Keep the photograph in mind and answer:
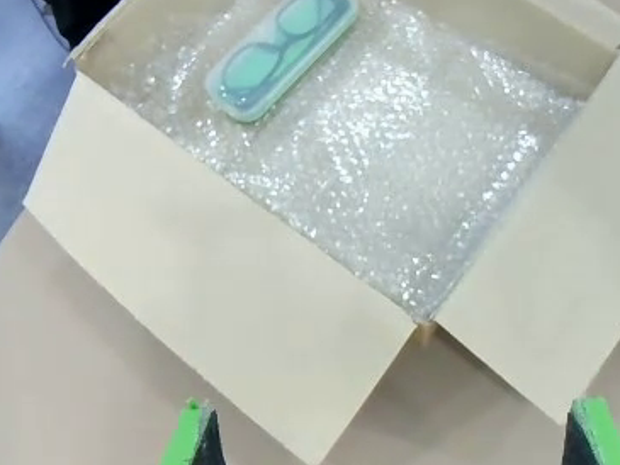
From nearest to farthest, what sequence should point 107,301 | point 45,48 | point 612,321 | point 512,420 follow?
point 612,321, point 512,420, point 107,301, point 45,48

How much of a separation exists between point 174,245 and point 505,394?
271 mm

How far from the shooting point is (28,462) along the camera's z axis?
1.602 ft

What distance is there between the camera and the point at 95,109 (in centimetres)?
47.3

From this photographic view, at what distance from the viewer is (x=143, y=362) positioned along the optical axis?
498 mm

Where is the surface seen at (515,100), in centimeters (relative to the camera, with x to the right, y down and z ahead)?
(17.3, -11.3, 49.5)

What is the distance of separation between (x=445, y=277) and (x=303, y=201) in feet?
0.430

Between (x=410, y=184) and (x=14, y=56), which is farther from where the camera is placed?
(x=14, y=56)

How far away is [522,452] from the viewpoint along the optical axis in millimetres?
425

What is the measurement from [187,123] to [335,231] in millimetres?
172

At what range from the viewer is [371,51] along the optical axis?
540 mm

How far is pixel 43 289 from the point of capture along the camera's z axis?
0.535 m

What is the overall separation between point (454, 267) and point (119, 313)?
11.17 inches

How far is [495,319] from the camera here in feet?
1.195

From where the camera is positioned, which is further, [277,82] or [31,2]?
[31,2]

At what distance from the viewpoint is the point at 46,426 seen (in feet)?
1.624

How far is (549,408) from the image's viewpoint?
14.56 inches

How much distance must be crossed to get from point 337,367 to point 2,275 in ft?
1.173

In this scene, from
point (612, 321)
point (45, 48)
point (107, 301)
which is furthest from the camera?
point (45, 48)

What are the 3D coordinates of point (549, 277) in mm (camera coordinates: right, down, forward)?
(153, 29, 373)

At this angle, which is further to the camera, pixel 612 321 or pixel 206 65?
pixel 206 65

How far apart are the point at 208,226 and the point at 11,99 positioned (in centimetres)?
166.8

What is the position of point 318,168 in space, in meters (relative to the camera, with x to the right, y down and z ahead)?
(0.007, -0.053, 0.510)
